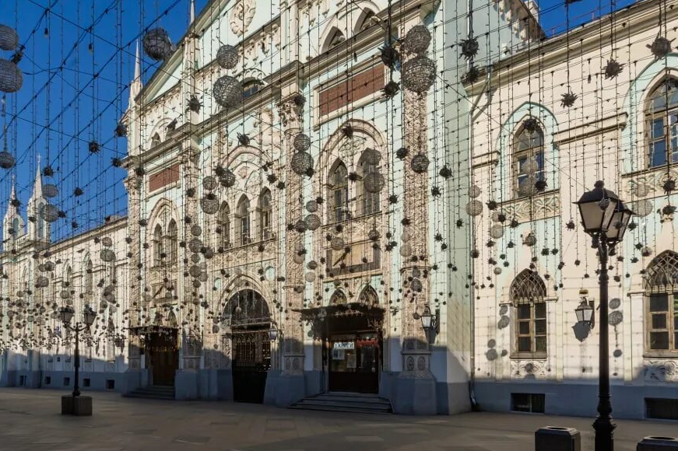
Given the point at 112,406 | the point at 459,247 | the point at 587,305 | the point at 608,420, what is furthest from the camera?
the point at 112,406

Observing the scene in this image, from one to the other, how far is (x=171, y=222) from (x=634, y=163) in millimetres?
23301

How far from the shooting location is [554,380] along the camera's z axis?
19.3 metres

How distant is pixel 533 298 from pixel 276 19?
55.5ft

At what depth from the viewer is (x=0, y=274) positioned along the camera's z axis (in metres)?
24.1

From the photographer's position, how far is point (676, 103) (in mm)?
18082

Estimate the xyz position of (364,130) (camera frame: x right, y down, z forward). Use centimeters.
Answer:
(97, -376, 2350)

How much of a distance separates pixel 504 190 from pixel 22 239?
38973mm

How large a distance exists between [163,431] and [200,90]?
2096cm

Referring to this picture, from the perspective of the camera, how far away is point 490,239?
21140 mm

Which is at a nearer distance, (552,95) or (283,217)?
(552,95)

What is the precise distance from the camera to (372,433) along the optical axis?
15402mm

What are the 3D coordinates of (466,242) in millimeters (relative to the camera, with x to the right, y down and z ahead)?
(4551, 646, 21576)

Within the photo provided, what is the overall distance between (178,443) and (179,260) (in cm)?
1853

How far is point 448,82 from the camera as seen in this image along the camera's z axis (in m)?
21.7

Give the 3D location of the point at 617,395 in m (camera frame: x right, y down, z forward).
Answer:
(8.26, 5.09, 18.08)

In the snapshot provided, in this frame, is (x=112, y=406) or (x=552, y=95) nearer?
(x=552, y=95)

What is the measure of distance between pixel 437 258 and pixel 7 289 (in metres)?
42.4

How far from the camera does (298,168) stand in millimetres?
14882

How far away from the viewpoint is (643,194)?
17925 millimetres

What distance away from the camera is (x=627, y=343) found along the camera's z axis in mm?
18127

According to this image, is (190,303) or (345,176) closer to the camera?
(345,176)

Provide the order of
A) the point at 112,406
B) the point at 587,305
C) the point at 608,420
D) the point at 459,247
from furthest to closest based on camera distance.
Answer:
the point at 112,406 > the point at 459,247 > the point at 587,305 > the point at 608,420
